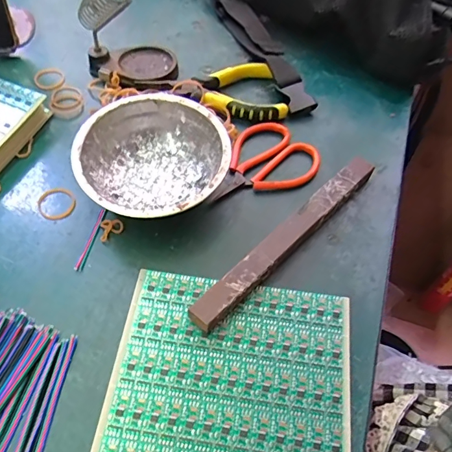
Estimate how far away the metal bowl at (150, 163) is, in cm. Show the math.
Edge pixels: (70, 154), (231, 154)
True size ~ 14.1 cm
Apparent size = 231 - 70 = 161 px
Focal length ~ 420 px
Distance = focal length * true size / apparent size = 420 * 14.1 / 161 = 36.8 cm
